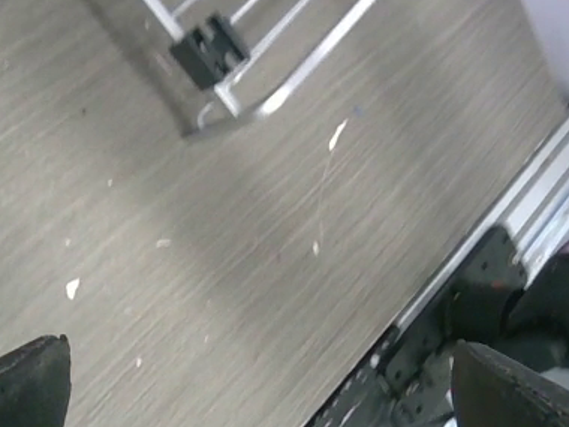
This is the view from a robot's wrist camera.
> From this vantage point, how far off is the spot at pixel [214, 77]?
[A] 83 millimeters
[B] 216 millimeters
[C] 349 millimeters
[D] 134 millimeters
C
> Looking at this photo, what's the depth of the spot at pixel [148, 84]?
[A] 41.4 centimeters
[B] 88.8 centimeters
A
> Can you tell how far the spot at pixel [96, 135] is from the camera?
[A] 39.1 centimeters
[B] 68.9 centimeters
A
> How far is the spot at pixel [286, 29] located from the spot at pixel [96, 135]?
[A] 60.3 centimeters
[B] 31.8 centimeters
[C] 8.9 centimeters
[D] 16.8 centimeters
D
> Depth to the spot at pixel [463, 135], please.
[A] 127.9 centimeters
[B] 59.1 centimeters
B
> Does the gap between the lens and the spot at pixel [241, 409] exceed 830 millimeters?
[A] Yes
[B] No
B
